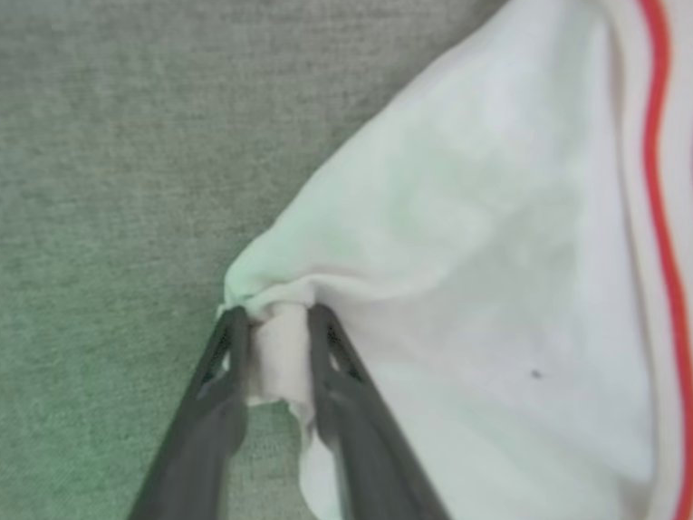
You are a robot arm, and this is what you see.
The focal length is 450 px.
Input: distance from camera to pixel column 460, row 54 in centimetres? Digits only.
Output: 8.6
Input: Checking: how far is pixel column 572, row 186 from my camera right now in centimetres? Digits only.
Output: 10.3
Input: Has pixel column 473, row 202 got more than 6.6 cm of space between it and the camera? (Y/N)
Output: Y
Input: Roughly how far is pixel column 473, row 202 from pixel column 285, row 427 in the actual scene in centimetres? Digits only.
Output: 6.4
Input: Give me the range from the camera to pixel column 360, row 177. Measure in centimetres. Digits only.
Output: 8.8
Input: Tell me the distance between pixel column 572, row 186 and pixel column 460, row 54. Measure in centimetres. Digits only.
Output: 3.9
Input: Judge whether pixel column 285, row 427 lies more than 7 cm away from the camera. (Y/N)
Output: Y
